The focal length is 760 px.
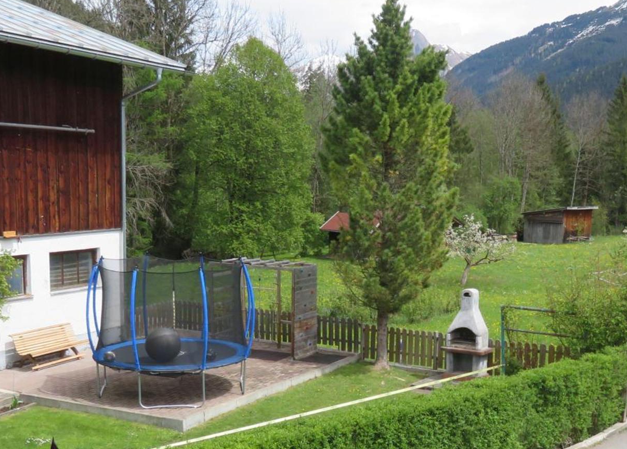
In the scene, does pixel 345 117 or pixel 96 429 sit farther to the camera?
pixel 345 117

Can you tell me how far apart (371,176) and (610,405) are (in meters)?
7.04

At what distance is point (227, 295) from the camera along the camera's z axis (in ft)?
48.6

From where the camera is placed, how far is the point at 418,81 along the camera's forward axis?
1830 cm

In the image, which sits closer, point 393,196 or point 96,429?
point 96,429

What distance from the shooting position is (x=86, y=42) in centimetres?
1677

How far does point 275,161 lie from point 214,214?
3.69 m

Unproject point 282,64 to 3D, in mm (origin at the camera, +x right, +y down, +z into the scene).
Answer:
(-1411, -7276, 35326)

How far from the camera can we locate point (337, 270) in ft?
56.8

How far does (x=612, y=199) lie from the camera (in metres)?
65.1

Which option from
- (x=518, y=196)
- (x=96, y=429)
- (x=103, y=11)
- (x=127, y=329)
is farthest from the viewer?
(x=518, y=196)

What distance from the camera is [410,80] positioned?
17.4m

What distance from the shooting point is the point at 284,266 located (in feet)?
58.9

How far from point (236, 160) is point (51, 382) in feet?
68.4

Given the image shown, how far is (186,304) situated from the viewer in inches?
683

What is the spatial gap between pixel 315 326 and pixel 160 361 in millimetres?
4959

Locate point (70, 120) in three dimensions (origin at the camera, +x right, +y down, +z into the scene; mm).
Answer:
(-5360, -2277, 17037)

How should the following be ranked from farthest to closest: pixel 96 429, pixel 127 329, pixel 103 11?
pixel 103 11, pixel 127 329, pixel 96 429

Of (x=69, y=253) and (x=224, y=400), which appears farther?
(x=69, y=253)

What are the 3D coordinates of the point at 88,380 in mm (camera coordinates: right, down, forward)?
(-4473, 3104, 15052)

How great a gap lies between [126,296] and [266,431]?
7427 mm

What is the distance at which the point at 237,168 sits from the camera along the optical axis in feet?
115

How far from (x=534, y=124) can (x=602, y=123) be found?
1537cm
